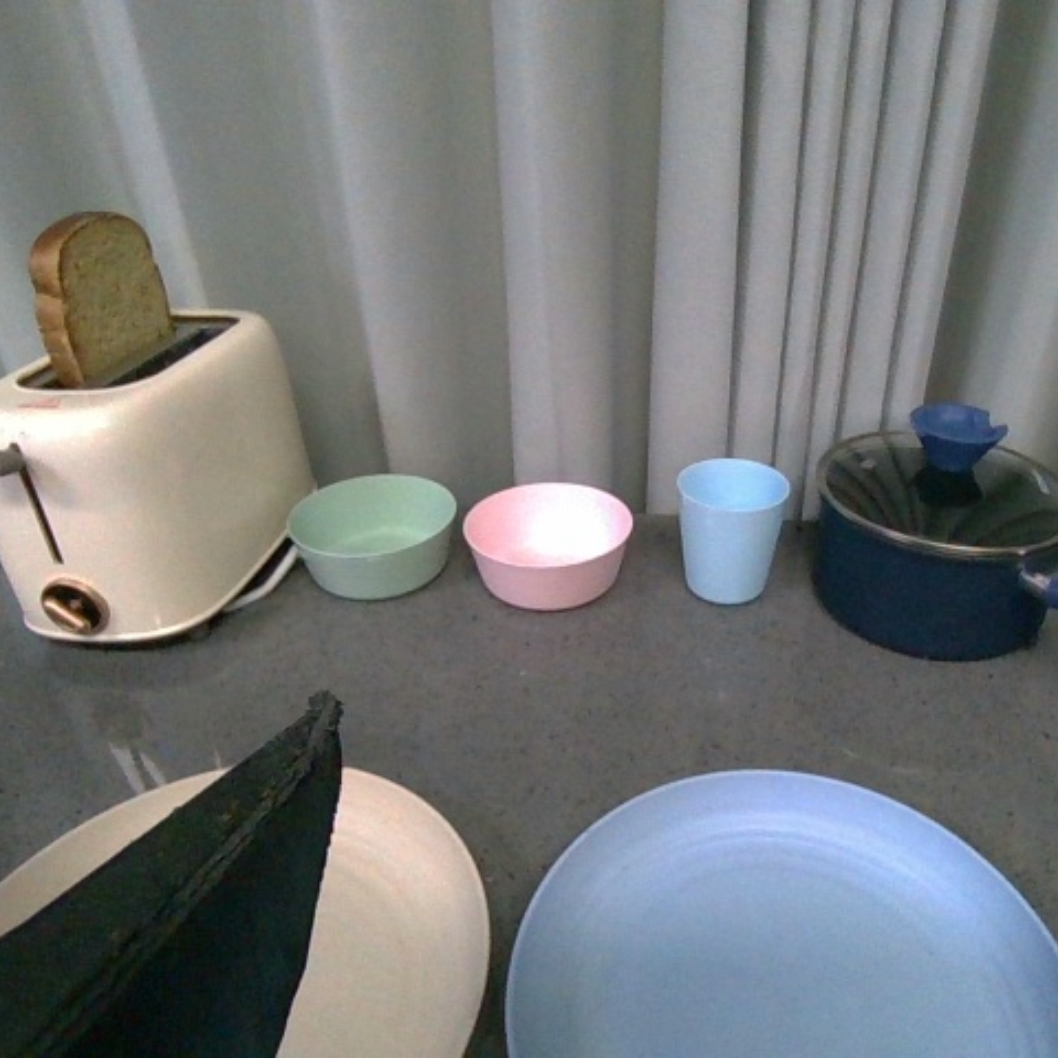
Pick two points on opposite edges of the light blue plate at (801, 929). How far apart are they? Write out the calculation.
Real size ≈ 21.2 cm
Edge pixels: (525, 913), (1034, 913)
Apparent size = 1034 - 525 = 509 px
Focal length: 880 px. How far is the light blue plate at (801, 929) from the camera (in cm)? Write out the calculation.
Distance = focal length × real size / apparent size = 880 × 21.2 / 509 = 36.7 cm
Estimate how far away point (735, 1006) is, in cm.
35.6
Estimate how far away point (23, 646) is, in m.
0.569
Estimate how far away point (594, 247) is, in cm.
61.4
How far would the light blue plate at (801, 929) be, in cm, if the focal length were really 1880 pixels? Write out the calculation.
Distance = focal length × real size / apparent size = 1880 × 21.2 / 509 = 78.3 cm
